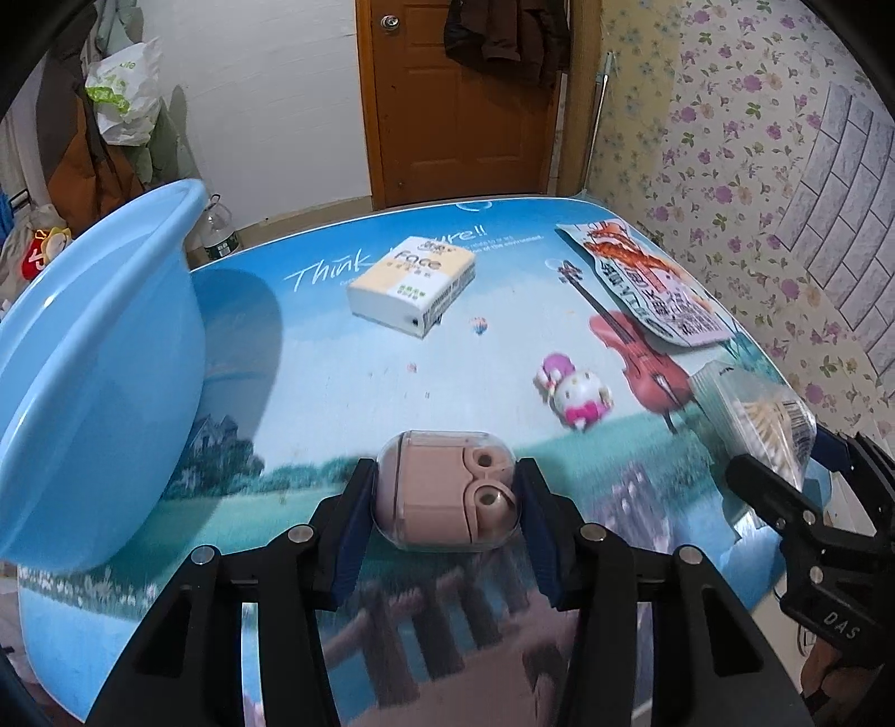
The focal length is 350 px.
I'm about to grab the earbud case at (445, 491). How wide is it?
=> 4.2 cm
How far from the camera would you say the earbud case at (445, 491) is?
=> 9.6 cm
